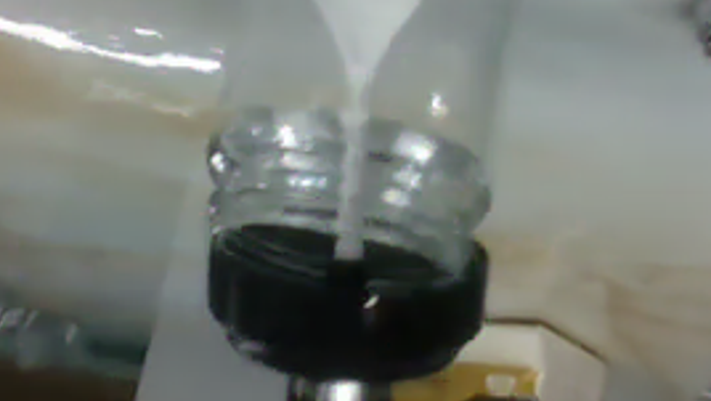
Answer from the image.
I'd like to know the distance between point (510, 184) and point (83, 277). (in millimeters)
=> 422 millimeters
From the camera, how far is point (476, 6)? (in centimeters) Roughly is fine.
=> 26 centimeters
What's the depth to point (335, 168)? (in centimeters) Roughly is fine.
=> 25 centimeters
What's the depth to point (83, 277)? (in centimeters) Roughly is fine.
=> 83 centimeters
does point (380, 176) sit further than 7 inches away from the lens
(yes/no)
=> Yes
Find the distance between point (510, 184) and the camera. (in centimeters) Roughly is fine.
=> 50 centimeters
